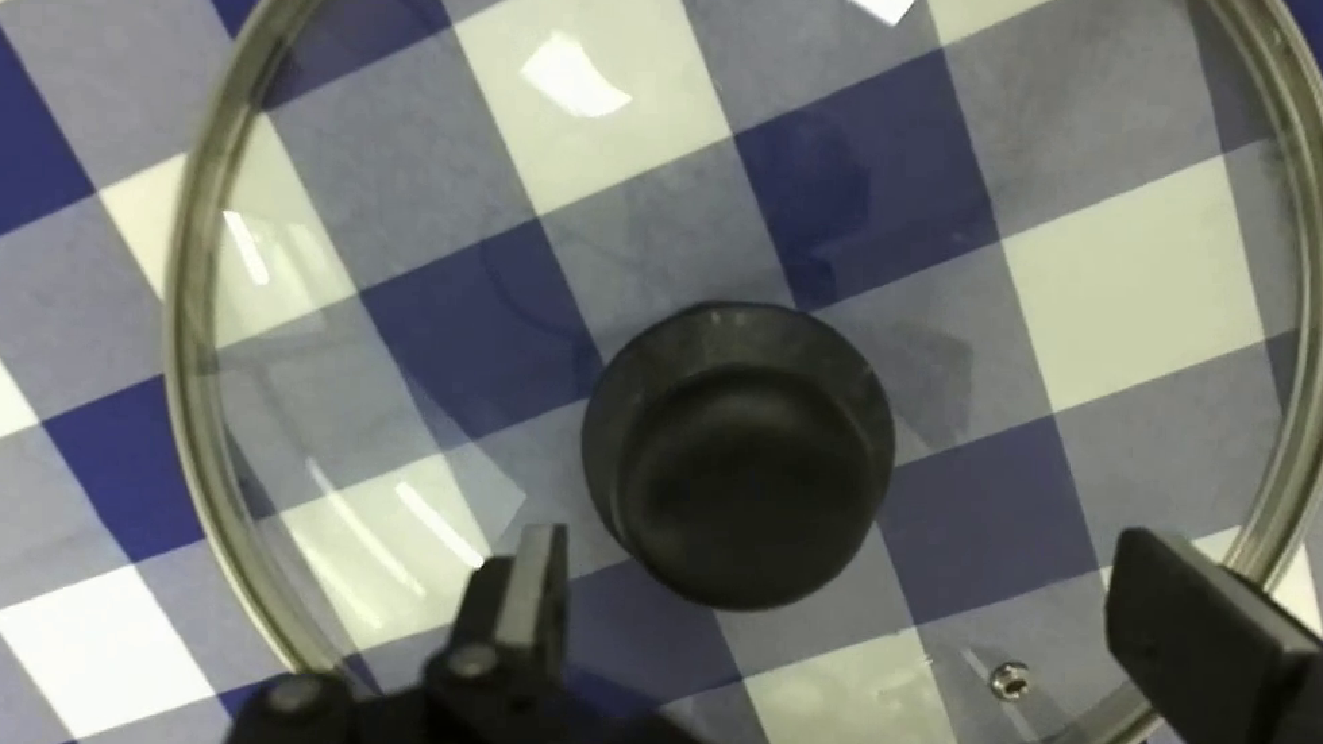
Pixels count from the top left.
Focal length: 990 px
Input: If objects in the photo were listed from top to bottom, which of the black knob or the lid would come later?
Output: The black knob
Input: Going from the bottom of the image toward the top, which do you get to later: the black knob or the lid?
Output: The lid
